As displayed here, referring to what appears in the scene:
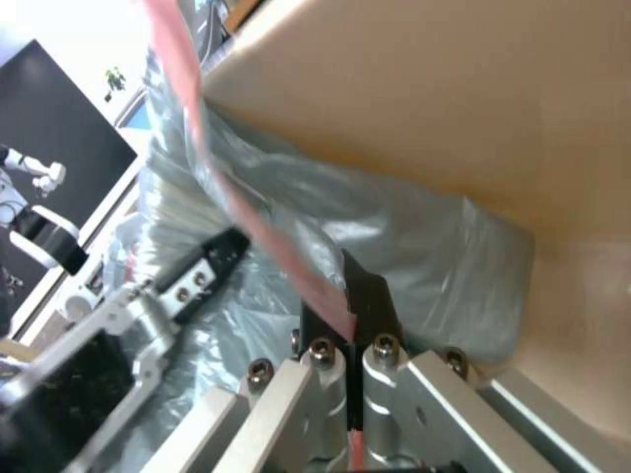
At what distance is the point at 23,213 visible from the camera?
1.99 m

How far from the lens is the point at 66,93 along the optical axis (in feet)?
13.72

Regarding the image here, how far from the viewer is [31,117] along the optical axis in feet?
12.96

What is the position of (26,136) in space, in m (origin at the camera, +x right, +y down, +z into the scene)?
(-3.575, -0.955, 3.915)

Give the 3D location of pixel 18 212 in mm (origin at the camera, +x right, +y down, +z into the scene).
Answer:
(-1856, -126, 1979)

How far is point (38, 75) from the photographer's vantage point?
13.139ft

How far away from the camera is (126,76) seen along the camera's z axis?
14.934 feet

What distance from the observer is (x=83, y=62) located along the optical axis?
13.976 feet

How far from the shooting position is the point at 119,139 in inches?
180.67

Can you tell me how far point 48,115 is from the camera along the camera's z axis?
405.8 cm

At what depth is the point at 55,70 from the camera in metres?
4.12
